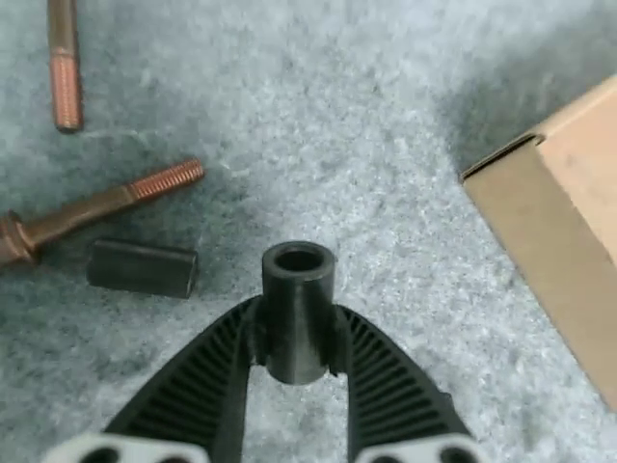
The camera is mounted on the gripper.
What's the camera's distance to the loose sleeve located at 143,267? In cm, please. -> approx. 14.9 centimetres
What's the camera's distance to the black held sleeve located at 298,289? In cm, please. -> approx. 10.7 centimetres
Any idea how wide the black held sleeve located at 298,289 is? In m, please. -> approx. 0.021 metres
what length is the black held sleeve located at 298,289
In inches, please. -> approx. 1.5 inches
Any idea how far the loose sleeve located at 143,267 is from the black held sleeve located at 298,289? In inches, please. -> approx. 2.7 inches
